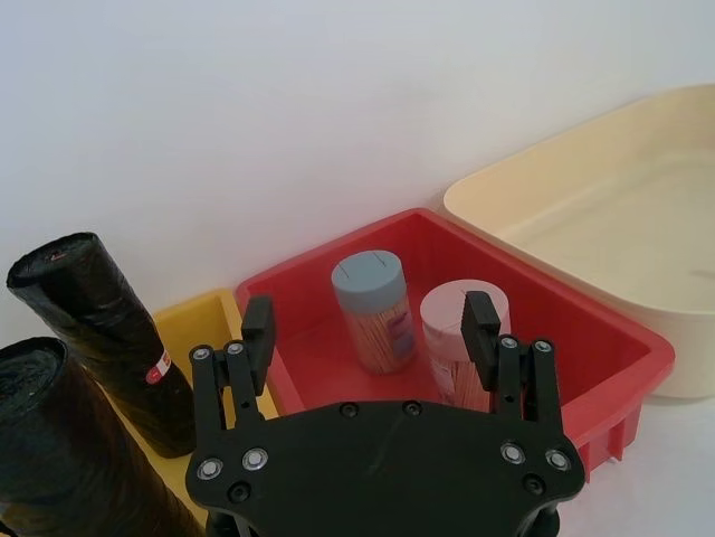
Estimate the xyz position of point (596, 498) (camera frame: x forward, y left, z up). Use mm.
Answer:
(219, -119, -119)

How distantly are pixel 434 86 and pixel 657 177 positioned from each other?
11.41 inches

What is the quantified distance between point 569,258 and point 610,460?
0.685 ft

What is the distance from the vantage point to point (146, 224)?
33.3cm

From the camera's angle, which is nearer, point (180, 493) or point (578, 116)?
point (180, 493)

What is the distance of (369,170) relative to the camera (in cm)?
39.8

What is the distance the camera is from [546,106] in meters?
0.452

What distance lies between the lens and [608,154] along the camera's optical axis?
48.1 centimetres

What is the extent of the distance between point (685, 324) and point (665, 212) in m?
0.250

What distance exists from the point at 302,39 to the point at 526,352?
28.1cm

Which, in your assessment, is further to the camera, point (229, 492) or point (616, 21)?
point (616, 21)

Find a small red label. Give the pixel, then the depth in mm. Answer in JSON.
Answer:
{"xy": [160, 367], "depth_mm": 266}

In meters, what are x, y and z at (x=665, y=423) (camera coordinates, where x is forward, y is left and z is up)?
(0.244, -0.171, -0.090)

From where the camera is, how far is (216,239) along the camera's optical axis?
0.360 meters

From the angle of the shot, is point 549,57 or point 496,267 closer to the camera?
point 496,267

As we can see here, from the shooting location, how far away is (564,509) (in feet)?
0.709

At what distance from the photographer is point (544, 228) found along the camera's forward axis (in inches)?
17.74

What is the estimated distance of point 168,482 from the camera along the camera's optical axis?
27.2 centimetres
